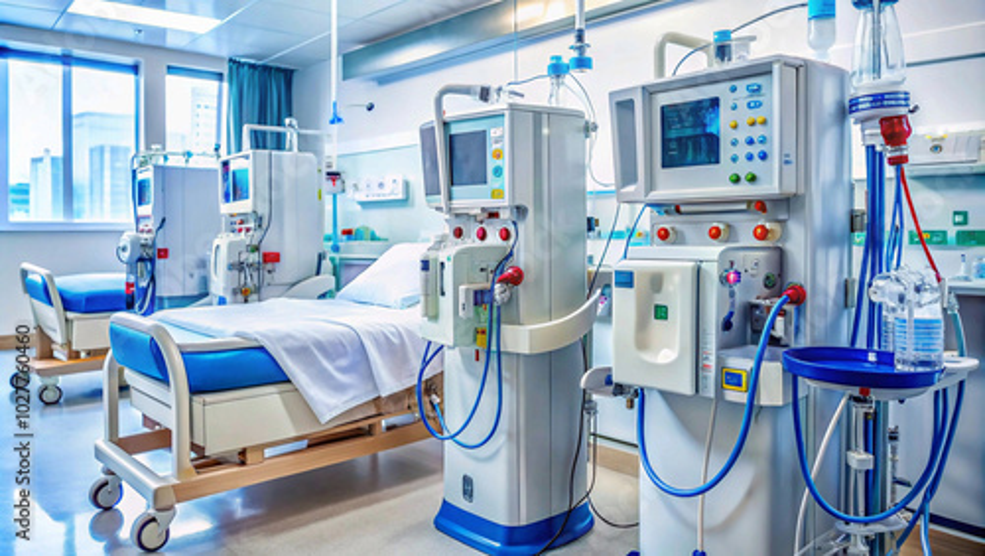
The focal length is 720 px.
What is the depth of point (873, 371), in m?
1.588
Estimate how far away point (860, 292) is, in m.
1.943
